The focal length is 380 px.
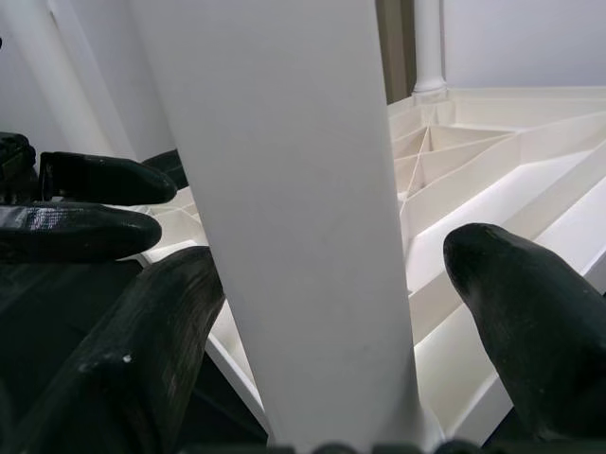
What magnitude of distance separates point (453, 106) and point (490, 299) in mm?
570

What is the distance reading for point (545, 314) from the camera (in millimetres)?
64

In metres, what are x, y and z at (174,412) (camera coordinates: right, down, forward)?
(-0.023, 0.035, 0.069)

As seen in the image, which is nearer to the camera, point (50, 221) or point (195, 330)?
point (195, 330)

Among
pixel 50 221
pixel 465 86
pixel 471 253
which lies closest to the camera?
pixel 471 253

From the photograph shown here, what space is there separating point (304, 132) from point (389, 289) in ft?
0.125

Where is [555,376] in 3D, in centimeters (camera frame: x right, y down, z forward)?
(4.1, 2.5, 6.2)

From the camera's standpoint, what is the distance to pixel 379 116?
70mm

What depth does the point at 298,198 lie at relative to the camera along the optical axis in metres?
0.069

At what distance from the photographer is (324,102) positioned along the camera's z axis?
6.5 centimetres

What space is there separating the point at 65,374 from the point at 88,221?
108 millimetres

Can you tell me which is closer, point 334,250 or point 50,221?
point 334,250

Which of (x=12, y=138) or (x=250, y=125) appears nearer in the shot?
(x=250, y=125)

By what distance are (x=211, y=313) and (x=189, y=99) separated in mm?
49

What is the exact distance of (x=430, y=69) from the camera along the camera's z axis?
1.849ft

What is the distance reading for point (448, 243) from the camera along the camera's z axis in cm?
10.2

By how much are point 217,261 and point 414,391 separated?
0.060 m

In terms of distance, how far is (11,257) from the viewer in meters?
0.152

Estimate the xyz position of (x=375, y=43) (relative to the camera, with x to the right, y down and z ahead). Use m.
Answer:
(0.012, -0.031, 0.066)

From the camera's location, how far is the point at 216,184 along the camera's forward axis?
70 mm

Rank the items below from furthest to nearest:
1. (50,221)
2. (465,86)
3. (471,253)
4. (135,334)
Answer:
(465,86) → (50,221) → (471,253) → (135,334)

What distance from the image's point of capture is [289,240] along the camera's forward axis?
0.072m
